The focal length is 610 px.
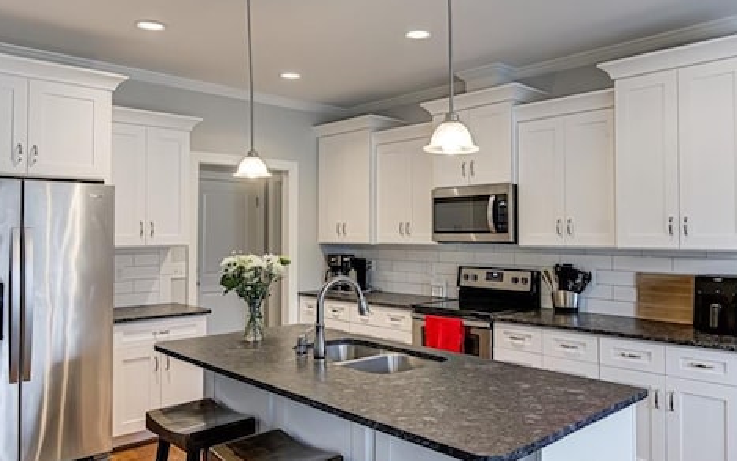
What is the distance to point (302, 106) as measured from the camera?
18.6 ft

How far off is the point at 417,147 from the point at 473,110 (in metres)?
0.68

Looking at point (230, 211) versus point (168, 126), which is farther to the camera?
point (230, 211)

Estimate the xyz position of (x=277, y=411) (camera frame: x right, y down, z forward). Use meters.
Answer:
(-0.39, 0.77, 2.57)

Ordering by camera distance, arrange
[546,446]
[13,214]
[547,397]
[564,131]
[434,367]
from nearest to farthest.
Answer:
[546,446], [547,397], [434,367], [13,214], [564,131]

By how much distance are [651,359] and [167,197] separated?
3.40 metres

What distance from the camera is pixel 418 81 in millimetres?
4930

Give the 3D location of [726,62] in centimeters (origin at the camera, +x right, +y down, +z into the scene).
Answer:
(189, -88, 326)

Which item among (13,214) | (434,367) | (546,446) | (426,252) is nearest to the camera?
(546,446)

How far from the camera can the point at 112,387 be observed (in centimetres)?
379

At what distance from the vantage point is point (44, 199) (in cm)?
344

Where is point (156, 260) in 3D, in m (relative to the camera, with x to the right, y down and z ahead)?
(-1.65, 0.23, 4.71)

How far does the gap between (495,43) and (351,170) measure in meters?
1.91

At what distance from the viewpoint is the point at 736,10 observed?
339 cm

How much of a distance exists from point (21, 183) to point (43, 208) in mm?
173

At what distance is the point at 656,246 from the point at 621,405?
1.84 m

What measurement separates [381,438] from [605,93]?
2732 mm

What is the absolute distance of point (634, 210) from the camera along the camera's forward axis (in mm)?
3613

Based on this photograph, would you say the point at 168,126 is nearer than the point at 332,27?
No

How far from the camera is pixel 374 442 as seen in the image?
210 centimetres

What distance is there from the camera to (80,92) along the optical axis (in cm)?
378

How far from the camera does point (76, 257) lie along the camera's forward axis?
3562mm

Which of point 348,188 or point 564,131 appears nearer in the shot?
point 564,131
